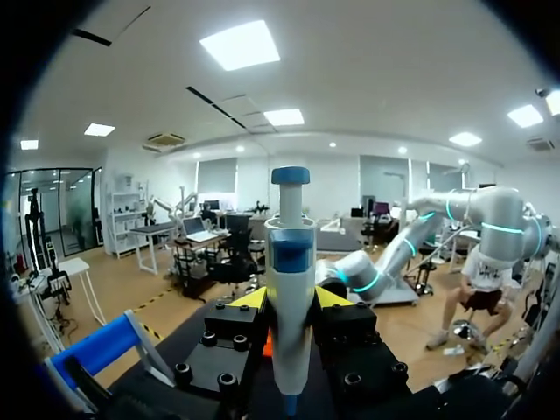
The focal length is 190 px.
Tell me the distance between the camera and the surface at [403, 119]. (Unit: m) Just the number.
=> 2.32
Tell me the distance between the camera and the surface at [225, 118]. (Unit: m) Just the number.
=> 2.75
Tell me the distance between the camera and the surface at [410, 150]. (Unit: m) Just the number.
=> 3.73
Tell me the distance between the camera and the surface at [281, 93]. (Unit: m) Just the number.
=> 2.03
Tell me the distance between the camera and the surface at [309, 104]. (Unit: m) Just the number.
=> 2.35
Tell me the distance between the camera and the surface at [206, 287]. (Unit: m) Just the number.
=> 2.32
